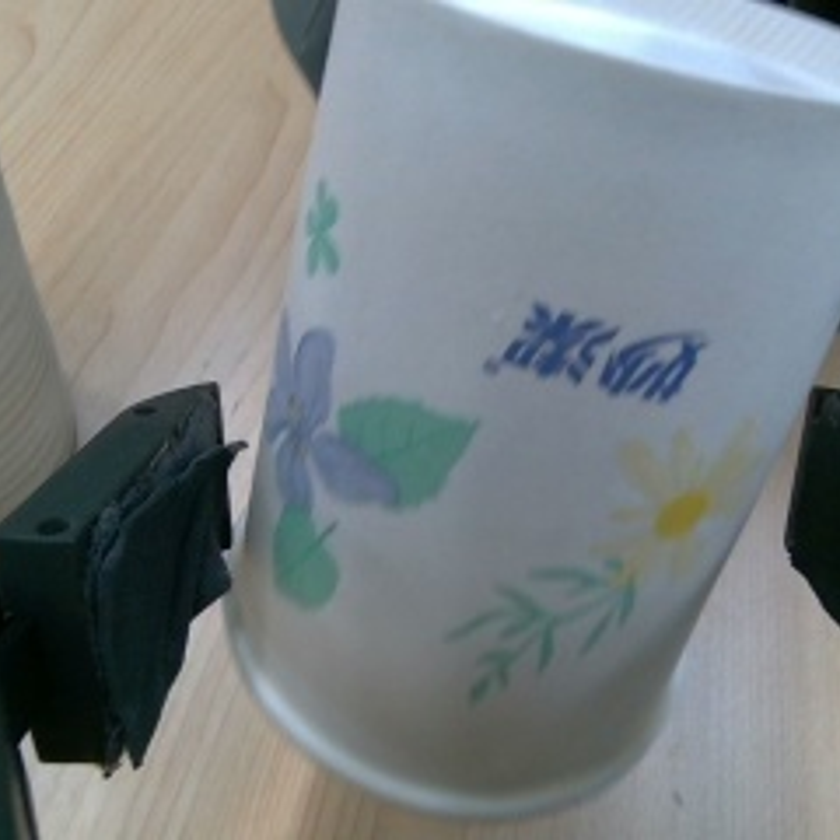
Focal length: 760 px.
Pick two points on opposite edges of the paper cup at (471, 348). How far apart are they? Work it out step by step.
True size ≈ 5.2 cm
Endpoints: (294, 268), (762, 480)
Apparent size = sqrt((762 - 294)^2 + (480 - 268)^2) = 514 px
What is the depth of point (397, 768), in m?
0.091
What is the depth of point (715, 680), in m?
0.213
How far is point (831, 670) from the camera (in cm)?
22.3
